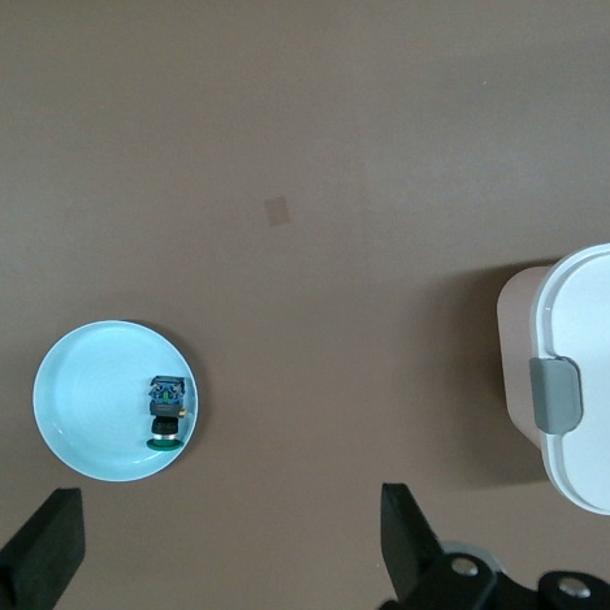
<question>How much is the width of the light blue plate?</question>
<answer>roughly 0.19 m</answer>
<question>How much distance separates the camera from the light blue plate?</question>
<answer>roughly 0.58 m</answer>
